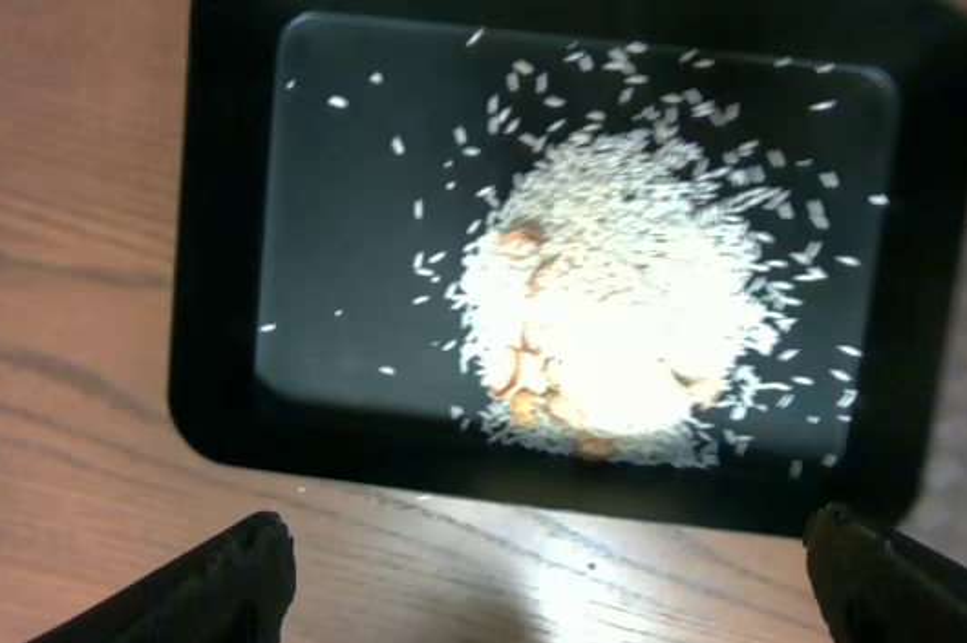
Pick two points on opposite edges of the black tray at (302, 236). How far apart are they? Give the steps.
Real span ≈ 27.6 cm
Edge pixels: (181, 227), (951, 274)
Span in the image = √((951 − 181)² + (274 − 227)²) = 771 px
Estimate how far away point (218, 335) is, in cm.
23.3
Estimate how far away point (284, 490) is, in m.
0.26
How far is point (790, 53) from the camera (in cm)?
22.9
